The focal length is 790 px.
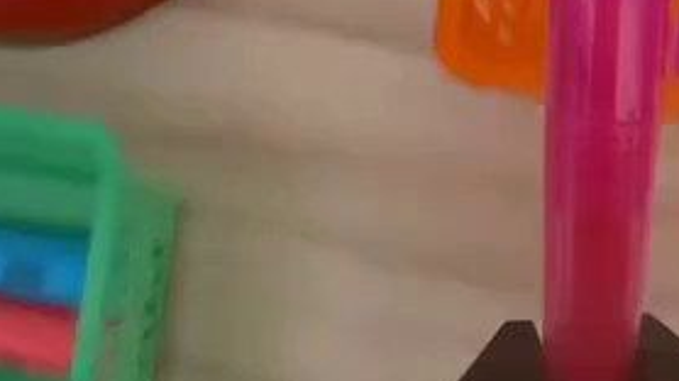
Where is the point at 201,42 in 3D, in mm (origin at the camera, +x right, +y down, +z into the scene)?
(-36, -40, 228)

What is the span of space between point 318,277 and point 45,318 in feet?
0.225

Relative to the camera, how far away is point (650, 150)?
3.16 inches

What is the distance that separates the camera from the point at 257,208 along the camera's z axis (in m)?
0.222

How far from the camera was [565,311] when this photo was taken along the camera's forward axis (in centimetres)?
8.5

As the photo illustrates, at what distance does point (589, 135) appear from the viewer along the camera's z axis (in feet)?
0.260

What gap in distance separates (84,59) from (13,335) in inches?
3.01

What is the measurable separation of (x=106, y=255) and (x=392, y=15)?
9.6 centimetres

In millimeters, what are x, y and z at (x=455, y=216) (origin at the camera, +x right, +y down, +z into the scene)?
(31, 7, 208)

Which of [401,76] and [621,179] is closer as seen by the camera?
[621,179]

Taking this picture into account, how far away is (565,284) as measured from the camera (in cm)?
8.4

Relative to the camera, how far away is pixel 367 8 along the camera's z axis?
216 mm

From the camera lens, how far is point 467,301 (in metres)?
0.206

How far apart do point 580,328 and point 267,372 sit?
14.6 cm

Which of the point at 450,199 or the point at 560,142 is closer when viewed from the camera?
the point at 560,142

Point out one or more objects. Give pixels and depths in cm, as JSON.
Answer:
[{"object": "pink marker", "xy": [597, 91], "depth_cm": 7.8}]

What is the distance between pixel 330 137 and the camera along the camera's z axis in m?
0.217
